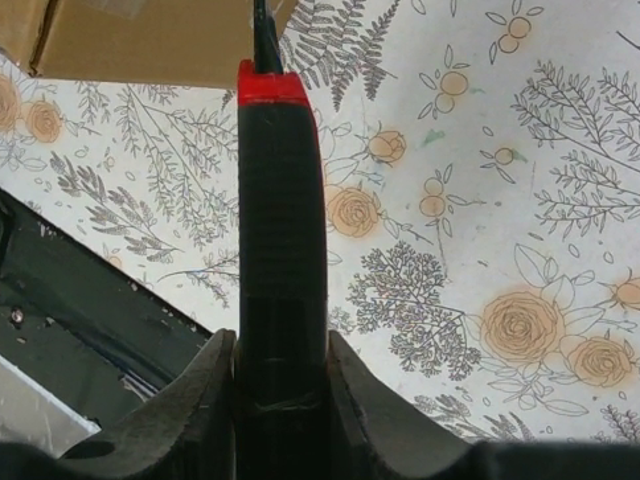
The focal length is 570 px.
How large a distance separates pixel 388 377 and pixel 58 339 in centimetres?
23.9

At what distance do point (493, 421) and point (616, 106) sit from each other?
0.562ft

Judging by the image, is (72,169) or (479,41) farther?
(72,169)

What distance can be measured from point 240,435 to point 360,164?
223 mm

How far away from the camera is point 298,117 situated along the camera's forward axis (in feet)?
0.347

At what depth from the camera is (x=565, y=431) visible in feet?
1.006

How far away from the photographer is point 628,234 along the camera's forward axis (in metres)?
0.279

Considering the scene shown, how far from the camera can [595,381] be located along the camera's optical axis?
0.297 m

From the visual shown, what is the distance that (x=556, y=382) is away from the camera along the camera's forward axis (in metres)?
0.303

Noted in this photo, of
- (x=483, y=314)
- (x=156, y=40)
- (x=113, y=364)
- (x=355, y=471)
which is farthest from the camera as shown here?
(x=113, y=364)

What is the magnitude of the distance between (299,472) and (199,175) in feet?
0.857

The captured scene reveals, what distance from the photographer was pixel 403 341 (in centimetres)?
32.4

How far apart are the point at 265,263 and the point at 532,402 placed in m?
0.252

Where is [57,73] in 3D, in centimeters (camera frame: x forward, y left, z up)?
(17.8, 8.3, 5.3)

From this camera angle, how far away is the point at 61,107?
0.362m

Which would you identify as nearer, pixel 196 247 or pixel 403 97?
pixel 403 97

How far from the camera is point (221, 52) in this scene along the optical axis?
260 mm

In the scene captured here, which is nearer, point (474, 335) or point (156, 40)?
point (156, 40)

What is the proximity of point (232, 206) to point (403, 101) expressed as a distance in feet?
0.377

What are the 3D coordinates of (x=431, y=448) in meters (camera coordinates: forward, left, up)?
(0.072, -0.014, -0.027)

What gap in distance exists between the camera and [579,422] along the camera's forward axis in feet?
0.994

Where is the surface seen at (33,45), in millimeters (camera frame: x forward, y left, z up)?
(170, 87, 59)

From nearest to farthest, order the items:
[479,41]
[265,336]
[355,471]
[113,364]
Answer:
1. [355,471]
2. [265,336]
3. [479,41]
4. [113,364]
